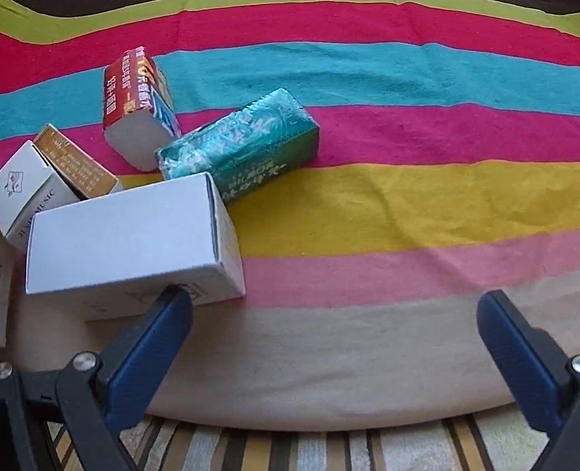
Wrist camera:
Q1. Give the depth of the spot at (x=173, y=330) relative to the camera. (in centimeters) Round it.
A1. 10 centimeters

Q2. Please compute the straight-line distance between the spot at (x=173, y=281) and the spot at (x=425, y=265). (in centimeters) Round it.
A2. 10 centimeters

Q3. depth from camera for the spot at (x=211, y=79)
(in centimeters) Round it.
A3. 20 centimeters

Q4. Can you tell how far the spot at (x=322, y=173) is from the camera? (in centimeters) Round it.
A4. 16 centimeters

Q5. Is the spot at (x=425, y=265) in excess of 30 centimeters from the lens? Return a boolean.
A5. False

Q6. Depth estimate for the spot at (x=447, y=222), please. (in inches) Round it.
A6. 6 inches

